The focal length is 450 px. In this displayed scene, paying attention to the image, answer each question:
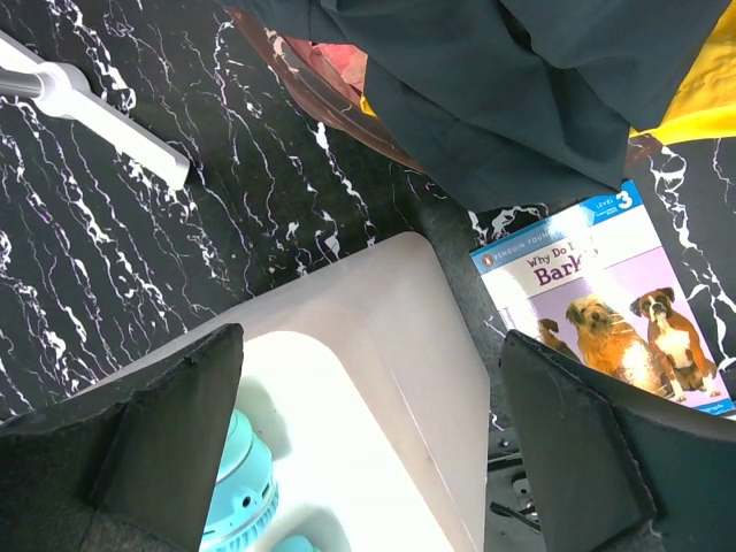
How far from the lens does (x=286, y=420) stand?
0.247m

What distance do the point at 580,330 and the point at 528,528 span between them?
0.228 meters

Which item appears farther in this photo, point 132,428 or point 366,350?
point 366,350

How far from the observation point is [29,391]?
0.663 m

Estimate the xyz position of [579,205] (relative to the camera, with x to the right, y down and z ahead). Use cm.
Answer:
(18.5, -6.8, 40.1)

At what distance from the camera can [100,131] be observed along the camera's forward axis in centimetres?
49.7

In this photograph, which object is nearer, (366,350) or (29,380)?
(366,350)

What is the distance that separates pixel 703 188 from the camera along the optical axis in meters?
0.379

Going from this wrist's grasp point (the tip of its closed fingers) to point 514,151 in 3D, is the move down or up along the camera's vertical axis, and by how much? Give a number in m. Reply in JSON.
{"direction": "up", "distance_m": 0.104}

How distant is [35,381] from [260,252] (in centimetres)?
43.8

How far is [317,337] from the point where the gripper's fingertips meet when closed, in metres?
0.052

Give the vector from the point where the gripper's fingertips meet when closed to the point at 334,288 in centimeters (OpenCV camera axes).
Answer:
(-2.0, -1.5, 11.2)

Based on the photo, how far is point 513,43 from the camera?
0.256m

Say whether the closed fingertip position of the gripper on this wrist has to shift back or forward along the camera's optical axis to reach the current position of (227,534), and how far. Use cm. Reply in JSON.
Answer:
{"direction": "forward", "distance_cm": 4.3}

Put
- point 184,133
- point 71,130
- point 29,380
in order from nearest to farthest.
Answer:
point 184,133, point 71,130, point 29,380

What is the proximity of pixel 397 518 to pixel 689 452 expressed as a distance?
7.70 inches

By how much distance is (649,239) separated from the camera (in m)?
0.392

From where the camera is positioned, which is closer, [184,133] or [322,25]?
[322,25]

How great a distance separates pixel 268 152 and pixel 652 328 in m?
0.412

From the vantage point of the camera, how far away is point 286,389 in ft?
0.675

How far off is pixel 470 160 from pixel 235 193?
0.294 metres

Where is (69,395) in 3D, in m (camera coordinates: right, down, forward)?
(-0.436, 0.164, 0.641)

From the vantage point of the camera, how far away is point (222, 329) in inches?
5.61

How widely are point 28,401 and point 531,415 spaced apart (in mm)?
799

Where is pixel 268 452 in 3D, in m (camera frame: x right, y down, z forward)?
(-0.052, 0.087, 0.226)

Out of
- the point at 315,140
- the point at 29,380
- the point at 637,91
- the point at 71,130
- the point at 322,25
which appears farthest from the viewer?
the point at 29,380

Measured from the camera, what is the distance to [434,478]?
23.2cm
